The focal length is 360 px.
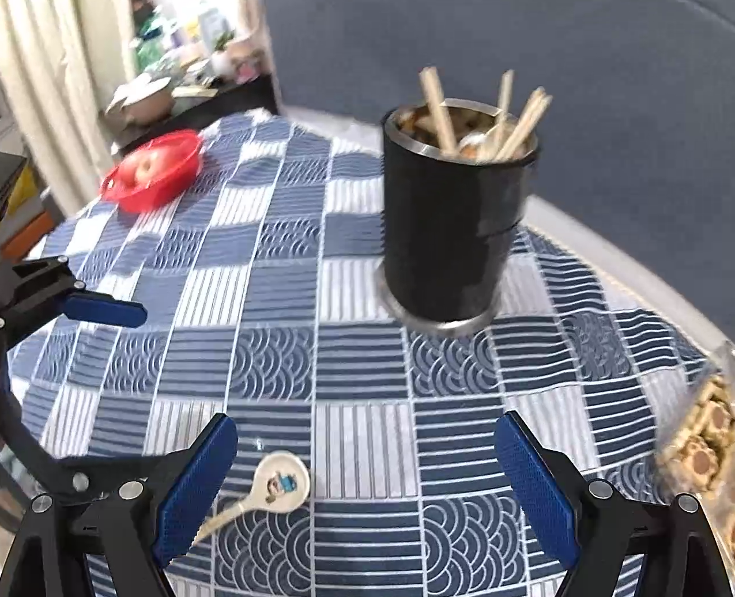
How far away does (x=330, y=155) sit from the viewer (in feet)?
1.61

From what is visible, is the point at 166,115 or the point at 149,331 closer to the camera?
the point at 149,331

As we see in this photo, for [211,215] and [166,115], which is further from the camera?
[166,115]

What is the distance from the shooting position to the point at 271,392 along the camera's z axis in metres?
0.27

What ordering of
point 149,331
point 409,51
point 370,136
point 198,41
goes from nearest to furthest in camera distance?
1. point 149,331
2. point 409,51
3. point 370,136
4. point 198,41

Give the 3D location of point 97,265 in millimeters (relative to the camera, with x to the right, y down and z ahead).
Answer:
(-366, -51, 380)

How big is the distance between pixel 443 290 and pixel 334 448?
5.45 inches

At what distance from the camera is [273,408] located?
0.844ft

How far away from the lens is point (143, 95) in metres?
0.49

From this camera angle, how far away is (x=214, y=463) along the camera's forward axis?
8.7 cm

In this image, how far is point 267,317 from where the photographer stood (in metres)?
0.31

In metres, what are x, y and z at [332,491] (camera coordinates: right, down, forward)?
(-0.023, 0.131, 0.216)

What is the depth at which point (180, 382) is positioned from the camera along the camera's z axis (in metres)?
0.27

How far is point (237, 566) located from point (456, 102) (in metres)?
0.37

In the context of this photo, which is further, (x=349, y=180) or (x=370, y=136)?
(x=370, y=136)

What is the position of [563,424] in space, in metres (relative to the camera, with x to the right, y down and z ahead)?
(0.153, 0.095, 0.234)

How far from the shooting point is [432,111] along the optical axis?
23.1 centimetres

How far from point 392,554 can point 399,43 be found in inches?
21.59

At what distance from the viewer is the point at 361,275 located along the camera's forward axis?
338mm

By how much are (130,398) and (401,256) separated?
268mm

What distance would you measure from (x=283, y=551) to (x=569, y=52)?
49.2cm

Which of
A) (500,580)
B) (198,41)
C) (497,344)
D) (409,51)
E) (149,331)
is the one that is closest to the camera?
(500,580)

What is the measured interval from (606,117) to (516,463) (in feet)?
1.15
